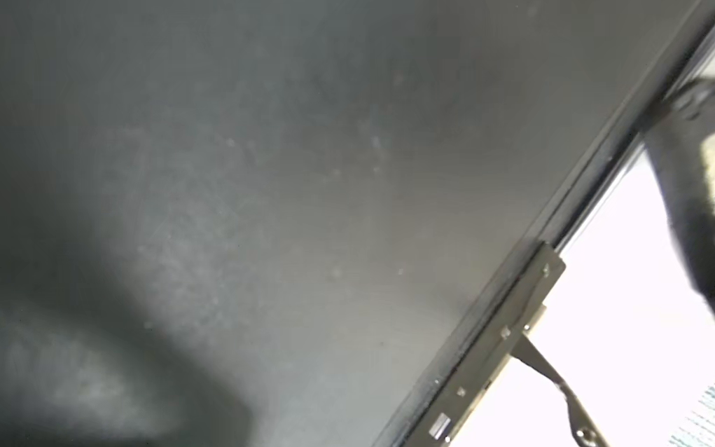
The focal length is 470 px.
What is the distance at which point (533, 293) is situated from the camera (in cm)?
18.3

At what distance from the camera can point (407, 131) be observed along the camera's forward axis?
0.236ft

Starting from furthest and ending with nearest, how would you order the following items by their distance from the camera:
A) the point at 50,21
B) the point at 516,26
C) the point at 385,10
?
the point at 516,26 → the point at 385,10 → the point at 50,21

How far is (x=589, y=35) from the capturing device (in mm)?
106

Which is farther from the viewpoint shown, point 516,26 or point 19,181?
point 516,26

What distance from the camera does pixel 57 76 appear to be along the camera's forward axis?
0.033 meters

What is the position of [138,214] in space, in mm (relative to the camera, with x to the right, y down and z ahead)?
(-22, -1, 43)

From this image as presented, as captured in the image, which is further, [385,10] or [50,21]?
[385,10]

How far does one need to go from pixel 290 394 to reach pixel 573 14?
3.27 inches

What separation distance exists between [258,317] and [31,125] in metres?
0.044

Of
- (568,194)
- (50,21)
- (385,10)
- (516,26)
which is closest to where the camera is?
(50,21)

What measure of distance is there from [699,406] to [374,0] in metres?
0.768

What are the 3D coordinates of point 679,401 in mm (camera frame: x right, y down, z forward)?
(393, 215, 671)

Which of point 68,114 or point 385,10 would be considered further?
point 385,10

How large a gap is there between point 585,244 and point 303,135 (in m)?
0.200

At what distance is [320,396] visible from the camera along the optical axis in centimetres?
10.4

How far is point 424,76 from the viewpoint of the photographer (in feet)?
0.224

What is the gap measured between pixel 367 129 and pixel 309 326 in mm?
37

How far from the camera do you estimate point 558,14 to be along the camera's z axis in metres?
0.090

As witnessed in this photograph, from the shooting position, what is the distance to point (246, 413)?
0.083 m

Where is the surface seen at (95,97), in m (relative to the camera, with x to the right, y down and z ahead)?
(-0.021, -0.010, 0.035)

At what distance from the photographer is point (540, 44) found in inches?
3.57

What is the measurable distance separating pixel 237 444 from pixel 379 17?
0.073 meters
